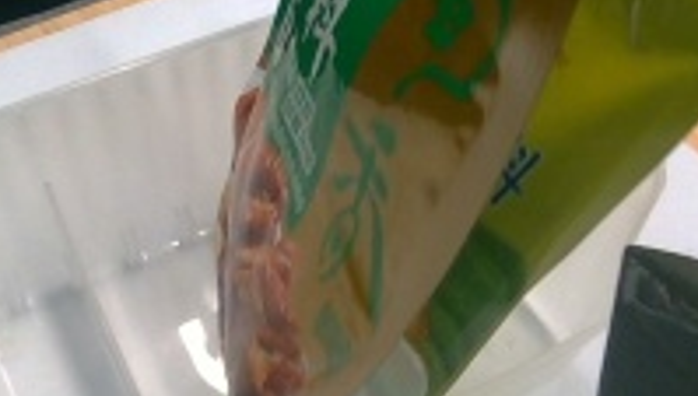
camera to point 135,240 distance pls
Answer in a sentence. -> It's about 307 millimetres away.
At what distance from the camera does point 212,190 appear? Answer in a sentence. -> I'd estimate 315 millimetres.
Quick one: depth of point 622,103? Tell me briefly. -> Estimated at 164 millimetres.
Tell me the distance from the camera to point 292,268. Answer in a sentence. -> I'd say 190 millimetres.
